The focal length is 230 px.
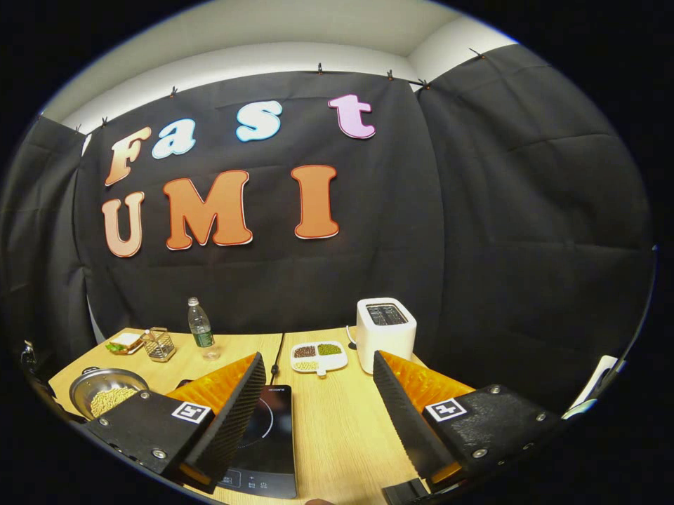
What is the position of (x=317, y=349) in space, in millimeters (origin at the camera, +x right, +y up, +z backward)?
(-54, -336, -630)

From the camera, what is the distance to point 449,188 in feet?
2.949

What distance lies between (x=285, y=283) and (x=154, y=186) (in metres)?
0.736

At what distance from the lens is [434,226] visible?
3.115 ft

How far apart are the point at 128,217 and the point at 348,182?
978 millimetres

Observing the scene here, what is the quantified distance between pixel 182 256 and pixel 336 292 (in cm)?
64.7

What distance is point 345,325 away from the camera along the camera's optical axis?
927 mm

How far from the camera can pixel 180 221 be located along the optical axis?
0.714 m

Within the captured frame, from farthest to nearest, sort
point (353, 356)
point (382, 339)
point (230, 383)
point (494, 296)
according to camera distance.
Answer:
1. point (494, 296)
2. point (353, 356)
3. point (382, 339)
4. point (230, 383)

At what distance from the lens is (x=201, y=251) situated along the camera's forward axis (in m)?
0.756

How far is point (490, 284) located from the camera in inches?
28.88

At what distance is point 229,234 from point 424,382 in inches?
32.56

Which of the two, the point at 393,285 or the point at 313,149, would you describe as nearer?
the point at 313,149

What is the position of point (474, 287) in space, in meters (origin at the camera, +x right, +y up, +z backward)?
(0.579, -0.161, -0.807)

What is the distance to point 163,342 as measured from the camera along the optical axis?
51.6 cm

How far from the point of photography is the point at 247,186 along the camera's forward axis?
763 millimetres

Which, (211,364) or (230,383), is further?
(211,364)

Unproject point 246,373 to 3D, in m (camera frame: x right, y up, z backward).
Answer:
(-0.052, -0.082, -0.108)

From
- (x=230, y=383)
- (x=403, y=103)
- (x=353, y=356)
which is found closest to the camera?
(x=230, y=383)

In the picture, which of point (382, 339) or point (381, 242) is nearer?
point (382, 339)

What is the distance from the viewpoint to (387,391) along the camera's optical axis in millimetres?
106

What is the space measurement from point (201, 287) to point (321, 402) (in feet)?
2.198

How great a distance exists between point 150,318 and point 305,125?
118.8 centimetres
